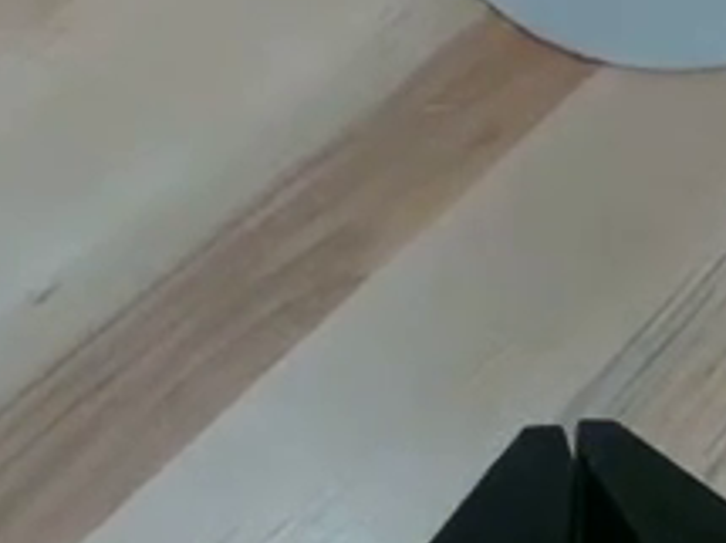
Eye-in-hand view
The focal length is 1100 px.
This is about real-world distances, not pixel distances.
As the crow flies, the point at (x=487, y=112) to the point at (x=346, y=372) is 6 centimeters.
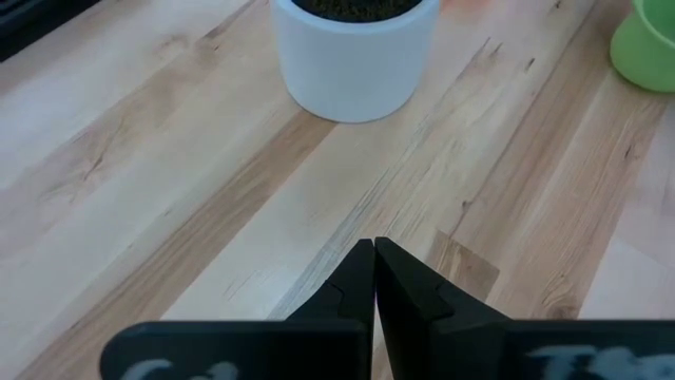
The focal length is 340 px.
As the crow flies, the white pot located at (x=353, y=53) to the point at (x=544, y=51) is 17 centimeters.
